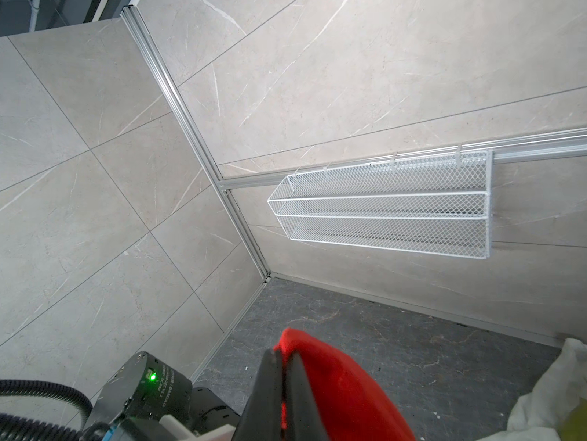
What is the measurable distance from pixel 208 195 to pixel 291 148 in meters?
0.399

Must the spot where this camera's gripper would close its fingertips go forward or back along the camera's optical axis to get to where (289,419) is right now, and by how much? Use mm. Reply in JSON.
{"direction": "back", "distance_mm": 29}

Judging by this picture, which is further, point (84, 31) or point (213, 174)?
point (213, 174)

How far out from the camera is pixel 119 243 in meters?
0.678

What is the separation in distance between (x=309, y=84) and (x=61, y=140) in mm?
612

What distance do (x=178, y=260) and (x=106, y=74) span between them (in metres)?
0.538

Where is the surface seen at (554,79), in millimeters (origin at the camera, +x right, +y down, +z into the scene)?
(348, -176, 349)

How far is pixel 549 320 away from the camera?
1.786 feet

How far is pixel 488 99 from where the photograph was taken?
1.294 feet

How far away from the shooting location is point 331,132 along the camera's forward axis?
0.564m

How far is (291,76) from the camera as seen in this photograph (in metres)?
0.535

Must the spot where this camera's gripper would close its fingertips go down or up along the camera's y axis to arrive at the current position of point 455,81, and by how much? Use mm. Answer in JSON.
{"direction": "up", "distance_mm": 254}

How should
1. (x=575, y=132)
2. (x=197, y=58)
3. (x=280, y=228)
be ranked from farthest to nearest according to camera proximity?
(x=280, y=228) → (x=197, y=58) → (x=575, y=132)

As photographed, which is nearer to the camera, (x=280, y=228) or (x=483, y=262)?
(x=483, y=262)

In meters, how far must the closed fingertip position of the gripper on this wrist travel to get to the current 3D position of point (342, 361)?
0.030

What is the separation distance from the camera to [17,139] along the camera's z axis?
0.523 metres

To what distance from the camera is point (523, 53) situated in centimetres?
35.0

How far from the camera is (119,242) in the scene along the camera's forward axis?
0.679 metres

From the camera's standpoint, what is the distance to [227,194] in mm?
927

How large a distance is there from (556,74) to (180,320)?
3.293 ft

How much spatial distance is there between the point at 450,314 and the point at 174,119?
970 millimetres

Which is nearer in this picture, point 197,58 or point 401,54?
point 401,54

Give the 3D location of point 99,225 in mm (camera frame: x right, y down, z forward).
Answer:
(-526, 13, 643)

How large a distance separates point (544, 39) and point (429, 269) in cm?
45.3

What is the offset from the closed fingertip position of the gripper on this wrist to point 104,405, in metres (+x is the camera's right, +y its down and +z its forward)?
(-0.156, 0.098, 0.109)

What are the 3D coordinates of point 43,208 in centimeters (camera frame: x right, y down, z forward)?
(-59.4, -2.7, 55.7)

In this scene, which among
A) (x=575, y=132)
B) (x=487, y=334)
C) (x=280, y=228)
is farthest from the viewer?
(x=280, y=228)
